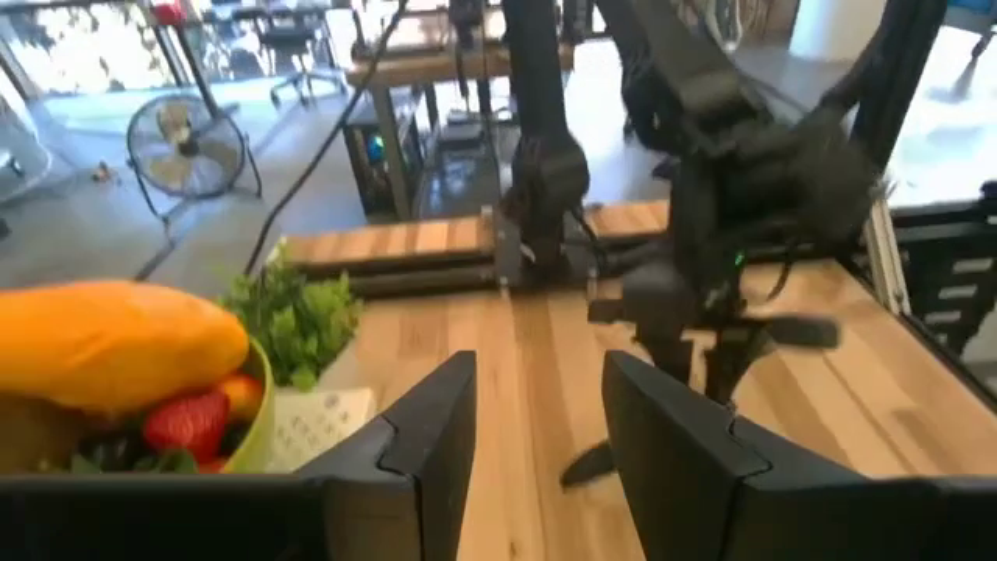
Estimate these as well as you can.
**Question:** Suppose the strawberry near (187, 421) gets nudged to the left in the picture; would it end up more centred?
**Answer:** No

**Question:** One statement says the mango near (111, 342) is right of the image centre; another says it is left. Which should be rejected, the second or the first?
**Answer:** The first

